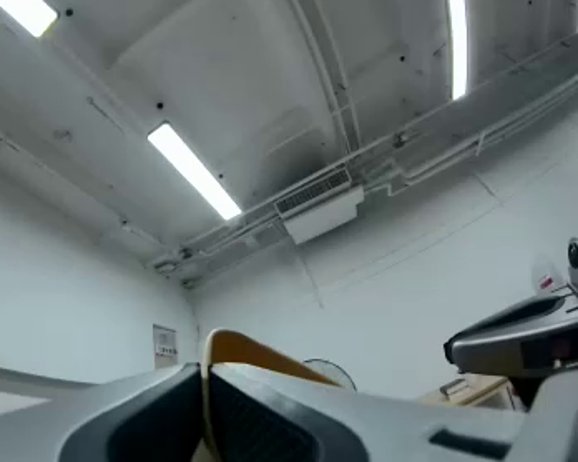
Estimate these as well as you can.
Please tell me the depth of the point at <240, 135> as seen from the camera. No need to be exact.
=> The depth is 256 cm.
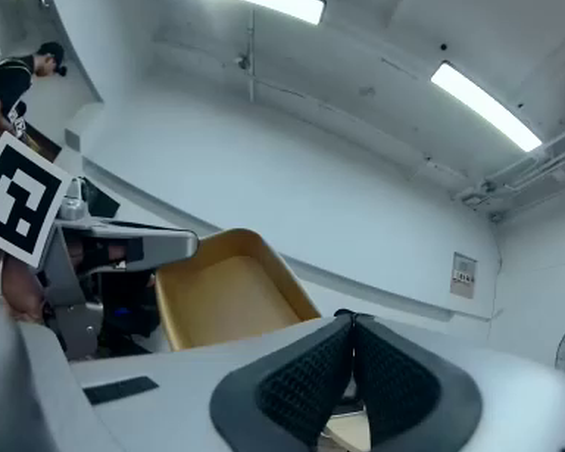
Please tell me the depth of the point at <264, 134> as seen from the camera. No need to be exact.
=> The depth is 258 cm.
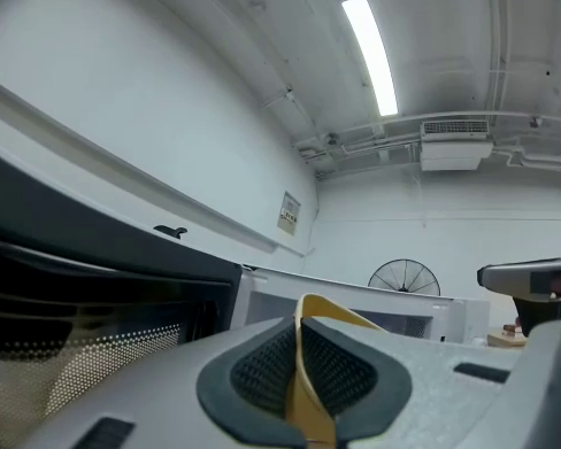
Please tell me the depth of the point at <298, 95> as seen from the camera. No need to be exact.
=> The depth is 211 cm.
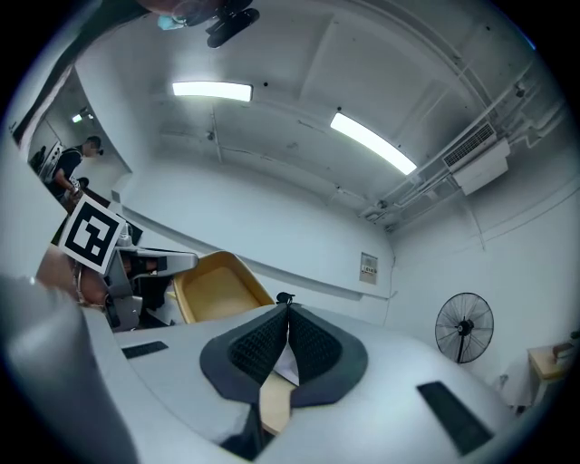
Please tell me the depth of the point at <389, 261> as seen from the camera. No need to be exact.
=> The depth is 266 cm.
